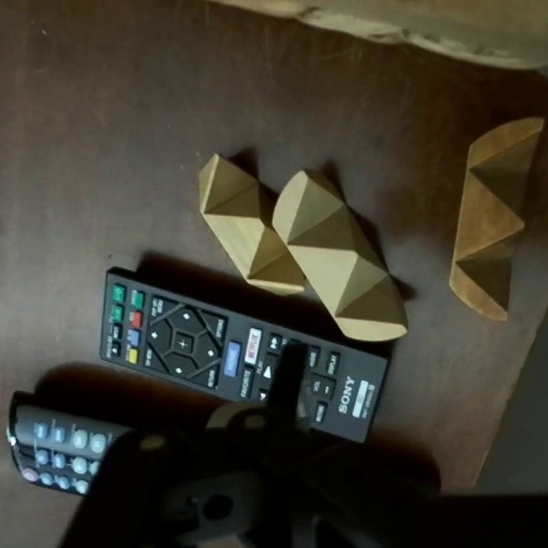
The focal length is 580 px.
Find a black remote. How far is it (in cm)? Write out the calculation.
Pixel: (189, 342)
Edge pixels: (103, 311), (378, 402)
Apparent span = sqrt((378 - 103)**2 + (402 - 311)**2) = 290 px
Actual span ~ 12.8 cm
Distance from the camera = focal length * actual span / apparent span = 580 * 12.8 / 290 = 25.6 cm
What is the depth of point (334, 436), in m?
0.262
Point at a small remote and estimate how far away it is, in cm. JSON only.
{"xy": [60, 442], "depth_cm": 27.7}
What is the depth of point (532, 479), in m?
0.445
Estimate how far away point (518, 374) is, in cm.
25.2
